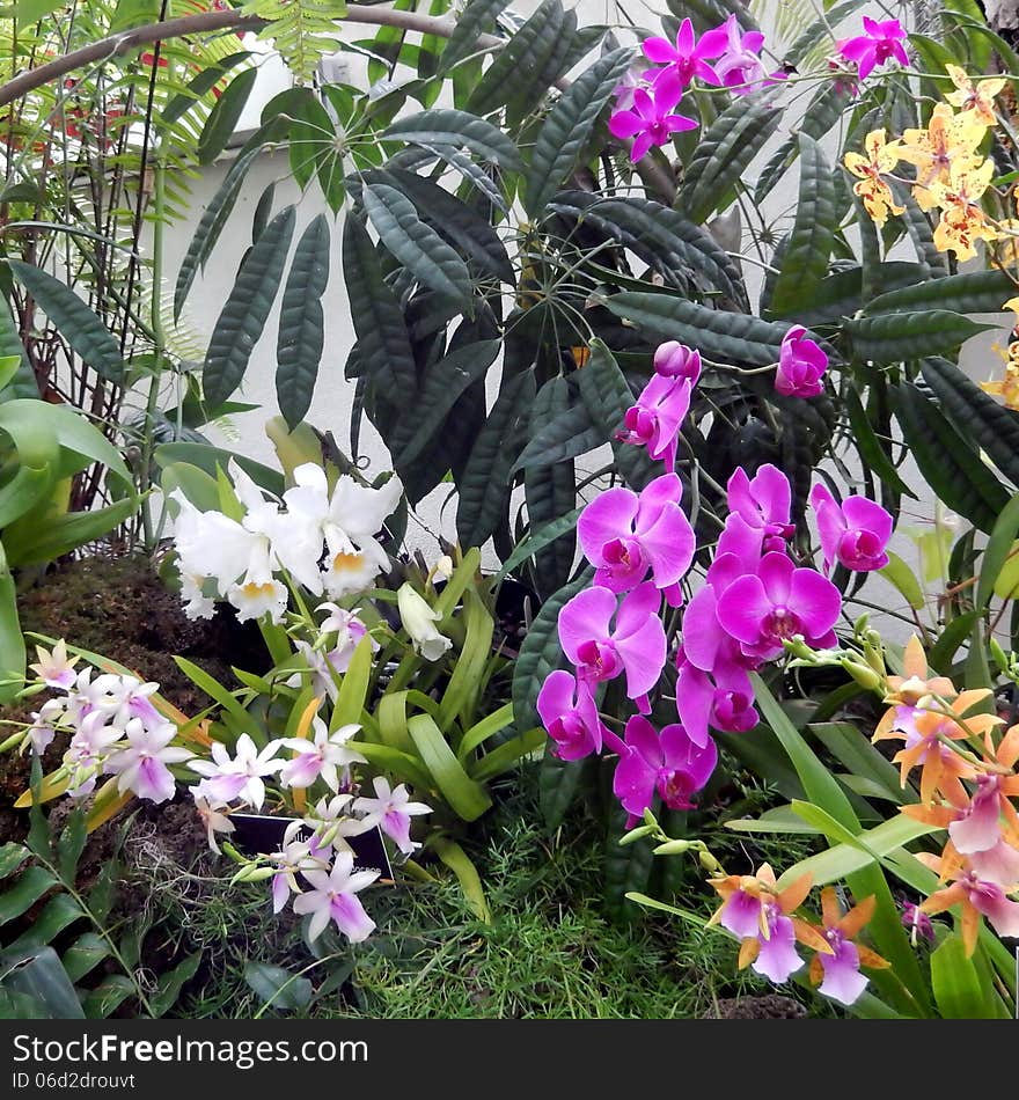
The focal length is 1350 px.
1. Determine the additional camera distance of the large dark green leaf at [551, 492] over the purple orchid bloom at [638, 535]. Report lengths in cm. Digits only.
27.9
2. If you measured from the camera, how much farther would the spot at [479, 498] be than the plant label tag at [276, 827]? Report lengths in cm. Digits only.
18.2
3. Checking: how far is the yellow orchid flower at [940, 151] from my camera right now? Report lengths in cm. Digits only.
116.7
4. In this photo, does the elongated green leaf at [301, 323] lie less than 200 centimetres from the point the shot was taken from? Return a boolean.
True
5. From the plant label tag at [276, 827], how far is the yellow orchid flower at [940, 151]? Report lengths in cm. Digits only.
81.5
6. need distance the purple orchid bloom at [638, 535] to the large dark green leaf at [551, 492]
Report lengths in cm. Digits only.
28.8
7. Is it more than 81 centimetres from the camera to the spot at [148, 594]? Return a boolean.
True
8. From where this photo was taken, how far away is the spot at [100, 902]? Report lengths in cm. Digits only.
115.6
